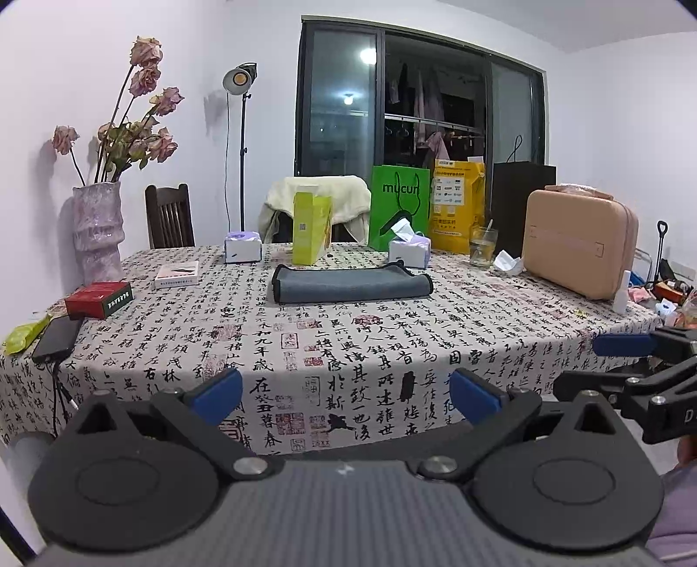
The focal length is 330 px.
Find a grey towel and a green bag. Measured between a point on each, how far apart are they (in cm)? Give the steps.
Grey towel: at (386, 282), depth: about 59.9 cm
Green bag: at (400, 192), depth: about 96.4 cm
Offset in the image plane: about 30.3 cm
Depth offset = 96.4 - 59.9 = 36.5 cm
Distance = sqrt(offset in the image plane^2 + depth offset^2) = sqrt(30.3^2 + 36.5^2) = 47.4 cm
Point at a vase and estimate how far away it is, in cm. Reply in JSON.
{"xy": [98, 221], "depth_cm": 55.1}
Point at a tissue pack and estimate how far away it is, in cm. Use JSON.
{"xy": [243, 247], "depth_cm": 80.8}
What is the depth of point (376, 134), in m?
2.333
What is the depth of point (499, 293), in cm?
63.8
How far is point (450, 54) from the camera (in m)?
2.320
